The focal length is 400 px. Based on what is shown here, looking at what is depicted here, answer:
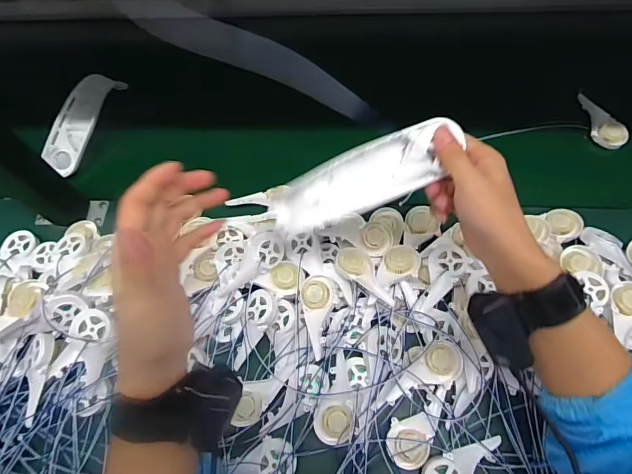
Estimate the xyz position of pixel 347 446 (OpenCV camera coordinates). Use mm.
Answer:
(32, 217, 410)

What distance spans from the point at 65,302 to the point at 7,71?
1.145ft

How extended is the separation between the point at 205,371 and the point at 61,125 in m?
0.516

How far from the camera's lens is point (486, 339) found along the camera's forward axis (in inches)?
13.13

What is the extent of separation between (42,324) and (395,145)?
42.5cm

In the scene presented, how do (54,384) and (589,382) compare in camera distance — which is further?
(54,384)

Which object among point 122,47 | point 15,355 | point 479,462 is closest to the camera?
point 479,462

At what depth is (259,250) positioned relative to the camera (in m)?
0.459

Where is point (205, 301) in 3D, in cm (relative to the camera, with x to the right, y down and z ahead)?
(-12.9, 7.6, 46.7)

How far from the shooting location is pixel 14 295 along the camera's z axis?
0.463m

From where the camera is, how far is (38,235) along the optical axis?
551 mm

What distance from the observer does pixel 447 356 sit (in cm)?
43.1

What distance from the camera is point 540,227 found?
49.2 centimetres

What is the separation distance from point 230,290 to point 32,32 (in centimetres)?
47.7

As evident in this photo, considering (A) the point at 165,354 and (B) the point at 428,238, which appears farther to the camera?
(B) the point at 428,238

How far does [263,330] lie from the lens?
45.9 centimetres

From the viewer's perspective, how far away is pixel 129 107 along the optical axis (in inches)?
29.55

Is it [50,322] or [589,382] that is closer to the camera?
[589,382]

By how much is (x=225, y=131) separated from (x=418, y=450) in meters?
0.744

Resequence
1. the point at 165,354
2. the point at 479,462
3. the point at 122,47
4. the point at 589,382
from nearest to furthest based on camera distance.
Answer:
the point at 165,354 < the point at 589,382 < the point at 479,462 < the point at 122,47

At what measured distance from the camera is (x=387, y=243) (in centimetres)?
50.1

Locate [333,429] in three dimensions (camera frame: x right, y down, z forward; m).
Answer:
(0.019, 0.202, 0.418)

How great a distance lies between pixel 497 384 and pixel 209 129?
2.437ft
